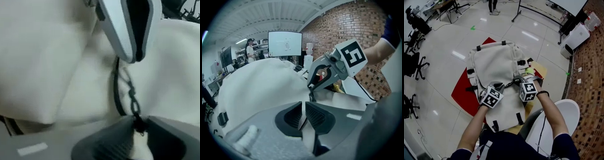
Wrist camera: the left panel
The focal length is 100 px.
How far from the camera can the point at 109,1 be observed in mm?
89

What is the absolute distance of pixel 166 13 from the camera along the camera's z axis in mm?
1296

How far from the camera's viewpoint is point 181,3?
1217 mm

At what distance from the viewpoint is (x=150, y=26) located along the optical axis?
102mm

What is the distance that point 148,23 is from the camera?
10.2 cm

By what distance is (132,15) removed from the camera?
0.364 feet

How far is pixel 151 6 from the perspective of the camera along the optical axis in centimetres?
9.6

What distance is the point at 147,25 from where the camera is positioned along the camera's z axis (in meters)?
0.10
